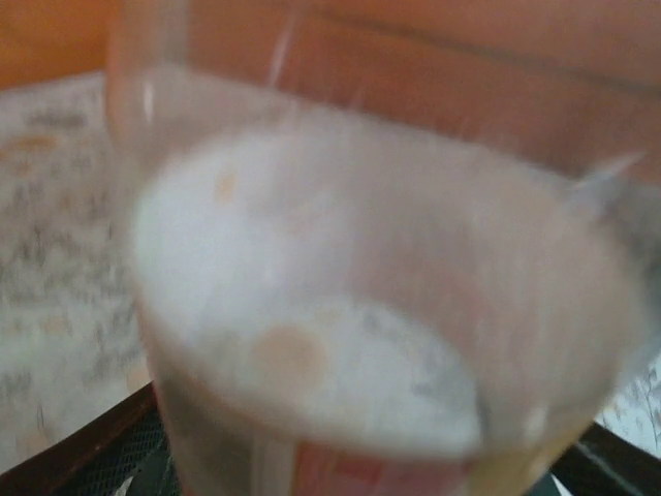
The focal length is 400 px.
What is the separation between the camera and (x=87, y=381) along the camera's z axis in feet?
0.649

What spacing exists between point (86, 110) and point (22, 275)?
29.4 centimetres

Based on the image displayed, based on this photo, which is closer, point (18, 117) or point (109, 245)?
point (109, 245)

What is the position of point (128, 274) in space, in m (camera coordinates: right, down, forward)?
(-0.133, 0.018, 0.263)

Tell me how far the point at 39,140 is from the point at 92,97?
0.458 ft

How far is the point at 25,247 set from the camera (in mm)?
265

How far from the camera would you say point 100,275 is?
10.14 inches

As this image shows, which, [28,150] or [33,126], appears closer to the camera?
[28,150]

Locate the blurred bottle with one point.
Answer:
(371, 331)

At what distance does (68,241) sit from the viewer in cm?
27.7

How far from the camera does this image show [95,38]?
60.7 centimetres

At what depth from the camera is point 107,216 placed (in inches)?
12.13

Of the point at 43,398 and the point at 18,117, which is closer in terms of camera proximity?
the point at 43,398

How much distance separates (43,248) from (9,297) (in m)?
0.047

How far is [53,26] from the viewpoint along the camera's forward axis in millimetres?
541

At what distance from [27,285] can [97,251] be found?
46 mm

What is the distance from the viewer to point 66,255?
26.6 centimetres

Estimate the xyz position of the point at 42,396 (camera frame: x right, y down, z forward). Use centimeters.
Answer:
(-13.6, 7.0, 18.8)
